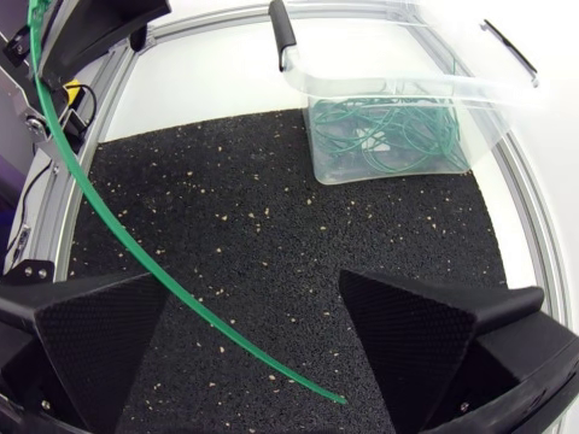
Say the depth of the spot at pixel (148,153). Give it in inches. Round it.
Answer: 14 in
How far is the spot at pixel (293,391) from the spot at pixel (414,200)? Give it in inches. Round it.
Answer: 10 in
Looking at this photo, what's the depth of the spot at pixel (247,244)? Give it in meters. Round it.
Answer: 0.30 m
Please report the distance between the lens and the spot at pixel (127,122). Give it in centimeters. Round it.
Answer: 41 cm
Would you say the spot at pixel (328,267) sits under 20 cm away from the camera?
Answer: No
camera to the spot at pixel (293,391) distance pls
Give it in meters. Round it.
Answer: 0.24 m
